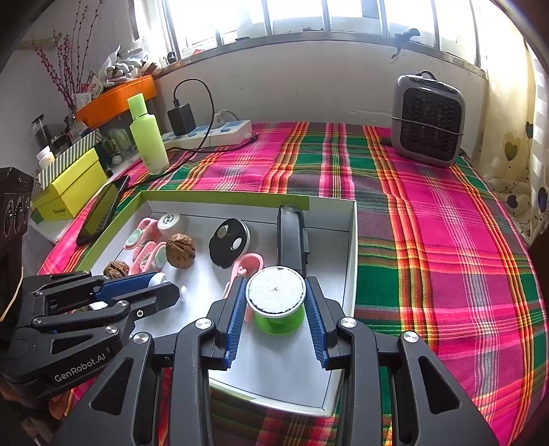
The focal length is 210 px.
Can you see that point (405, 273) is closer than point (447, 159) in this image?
Yes

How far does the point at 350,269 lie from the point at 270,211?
87mm

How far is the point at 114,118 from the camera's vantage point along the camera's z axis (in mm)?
382

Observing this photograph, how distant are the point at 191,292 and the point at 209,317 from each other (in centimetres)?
8.3

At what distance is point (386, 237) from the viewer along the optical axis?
0.555 ft

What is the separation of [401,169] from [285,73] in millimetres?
366

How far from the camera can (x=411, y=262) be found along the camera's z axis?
144mm

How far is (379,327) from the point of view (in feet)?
0.383

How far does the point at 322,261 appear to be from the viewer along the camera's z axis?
161 mm

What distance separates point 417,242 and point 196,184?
0.903 ft

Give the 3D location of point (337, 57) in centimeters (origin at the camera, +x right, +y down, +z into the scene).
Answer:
(14.8, -39.3, 34.4)

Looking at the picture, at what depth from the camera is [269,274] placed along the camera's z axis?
0.121 m

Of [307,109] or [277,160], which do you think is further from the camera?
[307,109]

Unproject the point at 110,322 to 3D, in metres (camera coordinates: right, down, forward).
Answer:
(-0.089, 0.051, 0.083)

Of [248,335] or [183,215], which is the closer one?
[248,335]

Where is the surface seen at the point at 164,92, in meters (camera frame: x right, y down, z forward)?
(-0.337, -0.429, 0.492)

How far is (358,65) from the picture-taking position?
343mm

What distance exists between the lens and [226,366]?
2.61 inches

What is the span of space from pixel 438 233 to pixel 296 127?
0.332 meters

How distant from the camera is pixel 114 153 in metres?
0.461

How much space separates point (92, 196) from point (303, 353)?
0.527m

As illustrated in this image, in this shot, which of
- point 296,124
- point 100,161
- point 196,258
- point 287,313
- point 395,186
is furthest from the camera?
point 100,161

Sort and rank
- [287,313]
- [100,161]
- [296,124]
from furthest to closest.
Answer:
[100,161]
[296,124]
[287,313]
